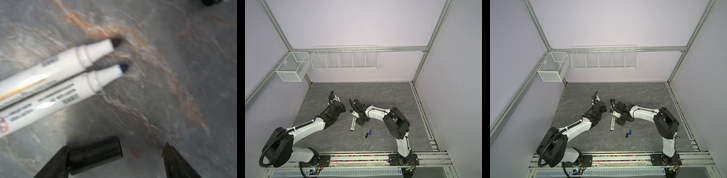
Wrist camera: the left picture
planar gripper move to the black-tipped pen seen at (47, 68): left 0.036 m, up 0.058 m
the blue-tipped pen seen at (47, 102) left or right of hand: left
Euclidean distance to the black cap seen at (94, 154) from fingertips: 0.015 m
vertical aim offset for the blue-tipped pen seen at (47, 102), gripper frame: up 0.041 m
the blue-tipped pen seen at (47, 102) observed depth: 0.076 m
